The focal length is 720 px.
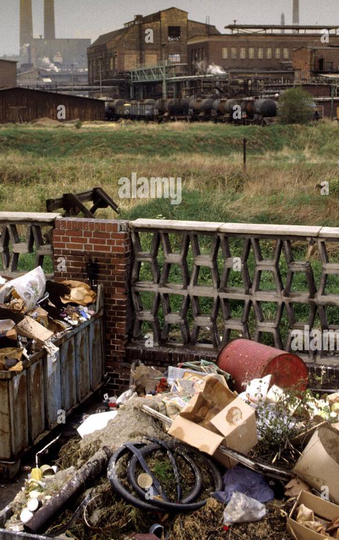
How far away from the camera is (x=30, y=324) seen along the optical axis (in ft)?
20.6

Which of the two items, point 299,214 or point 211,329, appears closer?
point 211,329

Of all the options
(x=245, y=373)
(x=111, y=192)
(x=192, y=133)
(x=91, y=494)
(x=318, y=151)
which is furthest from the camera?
(x=192, y=133)

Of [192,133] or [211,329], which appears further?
[192,133]

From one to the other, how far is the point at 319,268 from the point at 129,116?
54233 mm

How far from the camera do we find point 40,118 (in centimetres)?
5617

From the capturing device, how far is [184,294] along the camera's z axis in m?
7.13

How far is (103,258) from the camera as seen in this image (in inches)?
283

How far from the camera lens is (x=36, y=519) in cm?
433

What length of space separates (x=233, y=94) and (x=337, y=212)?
168 feet

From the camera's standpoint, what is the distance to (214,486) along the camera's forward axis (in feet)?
15.4

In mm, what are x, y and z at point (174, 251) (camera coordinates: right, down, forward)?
(92, -367, 14317)

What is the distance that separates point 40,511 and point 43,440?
1.94 metres

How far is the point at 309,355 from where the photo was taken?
22.4ft

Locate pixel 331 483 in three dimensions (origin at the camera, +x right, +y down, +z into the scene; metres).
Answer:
(0.98, 1.28, 4.49)

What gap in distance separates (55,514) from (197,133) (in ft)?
133

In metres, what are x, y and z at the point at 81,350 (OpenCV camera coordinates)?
(-0.82, 0.74, 6.77)

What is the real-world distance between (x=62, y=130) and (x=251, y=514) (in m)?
42.5

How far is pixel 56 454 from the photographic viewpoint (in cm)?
562

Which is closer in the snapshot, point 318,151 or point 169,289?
point 169,289

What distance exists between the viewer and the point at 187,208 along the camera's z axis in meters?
17.2

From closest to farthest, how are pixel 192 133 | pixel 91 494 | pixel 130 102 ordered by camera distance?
pixel 91 494 → pixel 192 133 → pixel 130 102

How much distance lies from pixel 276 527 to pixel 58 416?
2494 millimetres
